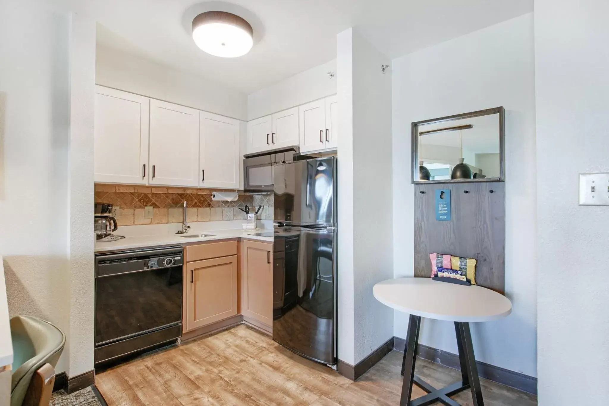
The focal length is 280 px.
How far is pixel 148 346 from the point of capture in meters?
2.26

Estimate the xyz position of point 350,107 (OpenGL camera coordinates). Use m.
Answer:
(0.33, 0.69, -2.03)

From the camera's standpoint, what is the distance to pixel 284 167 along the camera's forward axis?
2.38 meters

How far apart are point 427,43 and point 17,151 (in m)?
2.94

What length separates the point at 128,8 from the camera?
1.83m

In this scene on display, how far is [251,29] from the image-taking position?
197cm

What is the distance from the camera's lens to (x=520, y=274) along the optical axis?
1879mm

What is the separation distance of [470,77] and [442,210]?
994mm

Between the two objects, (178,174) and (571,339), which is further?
(178,174)

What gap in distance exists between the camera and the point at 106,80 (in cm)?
232

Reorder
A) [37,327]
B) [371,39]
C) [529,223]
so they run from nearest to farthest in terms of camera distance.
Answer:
[37,327], [529,223], [371,39]

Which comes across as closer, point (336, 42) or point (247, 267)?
point (336, 42)

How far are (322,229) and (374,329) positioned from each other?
891 mm

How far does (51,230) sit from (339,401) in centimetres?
214

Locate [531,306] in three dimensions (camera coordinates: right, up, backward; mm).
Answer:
(1475, -673, -1837)

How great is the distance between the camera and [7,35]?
68.1 inches

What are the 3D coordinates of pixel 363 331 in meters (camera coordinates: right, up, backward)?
(0.43, -0.94, -2.08)

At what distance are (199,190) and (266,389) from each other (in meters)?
2.16

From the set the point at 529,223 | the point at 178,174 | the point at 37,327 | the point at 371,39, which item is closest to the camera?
the point at 37,327

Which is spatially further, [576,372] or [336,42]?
[336,42]

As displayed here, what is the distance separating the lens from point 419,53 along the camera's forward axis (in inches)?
91.4

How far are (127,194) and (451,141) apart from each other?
9.45 feet

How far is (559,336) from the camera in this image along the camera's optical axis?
1.12m
